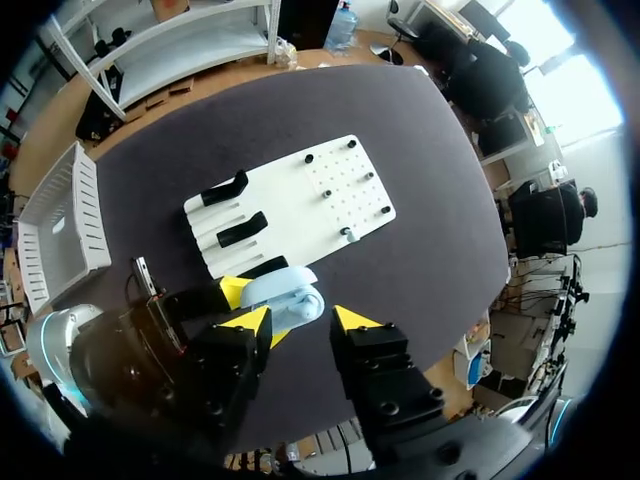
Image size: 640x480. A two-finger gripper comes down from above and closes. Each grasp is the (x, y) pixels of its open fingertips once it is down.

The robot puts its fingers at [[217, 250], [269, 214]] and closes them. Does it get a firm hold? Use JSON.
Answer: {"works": true}

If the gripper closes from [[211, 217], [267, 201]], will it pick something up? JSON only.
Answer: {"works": false, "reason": "slips"}

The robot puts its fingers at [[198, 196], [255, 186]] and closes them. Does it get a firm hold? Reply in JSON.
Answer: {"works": true}

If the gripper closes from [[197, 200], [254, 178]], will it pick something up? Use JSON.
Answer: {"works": true}

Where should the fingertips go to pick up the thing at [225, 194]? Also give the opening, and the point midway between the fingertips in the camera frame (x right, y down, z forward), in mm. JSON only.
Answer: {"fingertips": [[221, 181], [232, 206]], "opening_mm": 42, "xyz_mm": [-112, -55, 276]}

